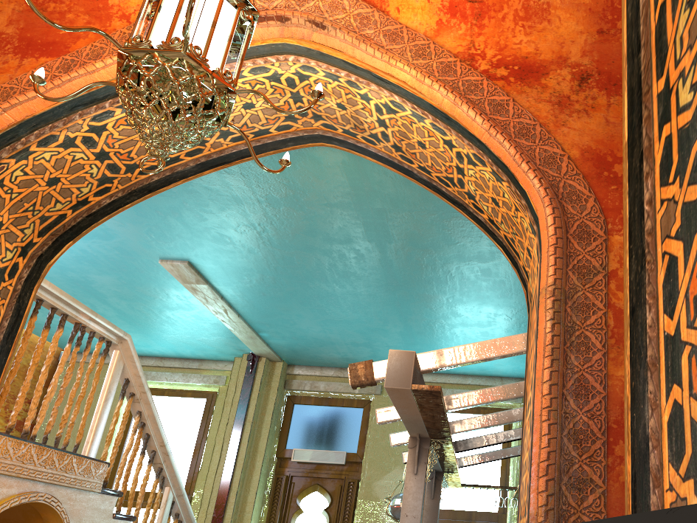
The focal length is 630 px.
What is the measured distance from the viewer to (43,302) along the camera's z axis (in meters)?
5.45

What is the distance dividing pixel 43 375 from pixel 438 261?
147 inches

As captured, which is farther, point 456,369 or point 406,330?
point 456,369

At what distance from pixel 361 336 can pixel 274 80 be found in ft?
18.2

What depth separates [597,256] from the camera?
10.6 ft

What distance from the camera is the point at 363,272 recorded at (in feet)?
24.9

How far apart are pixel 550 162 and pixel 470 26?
1.11m

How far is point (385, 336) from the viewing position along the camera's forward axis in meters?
9.54

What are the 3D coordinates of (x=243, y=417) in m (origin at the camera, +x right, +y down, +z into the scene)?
(-1.64, 2.56, 10.78)

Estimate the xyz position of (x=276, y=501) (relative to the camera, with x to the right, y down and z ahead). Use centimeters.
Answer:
(-113, 402, 1079)

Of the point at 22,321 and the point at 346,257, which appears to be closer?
the point at 22,321

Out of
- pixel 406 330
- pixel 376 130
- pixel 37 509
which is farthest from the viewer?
pixel 406 330

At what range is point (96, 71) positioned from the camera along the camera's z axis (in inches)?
172

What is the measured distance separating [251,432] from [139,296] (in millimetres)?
2956

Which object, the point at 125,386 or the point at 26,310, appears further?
the point at 125,386

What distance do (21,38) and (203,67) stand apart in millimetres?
2385

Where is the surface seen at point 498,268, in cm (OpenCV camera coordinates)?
(166, 6, 694)

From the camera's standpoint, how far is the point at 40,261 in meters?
5.18

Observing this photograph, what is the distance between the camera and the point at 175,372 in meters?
12.1

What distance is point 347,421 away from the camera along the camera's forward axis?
11.2 metres

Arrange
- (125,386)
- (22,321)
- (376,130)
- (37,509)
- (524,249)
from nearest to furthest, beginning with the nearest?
(524,249) < (376,130) < (22,321) < (37,509) < (125,386)

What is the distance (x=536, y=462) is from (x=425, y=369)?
168 centimetres

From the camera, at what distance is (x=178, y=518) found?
760 cm
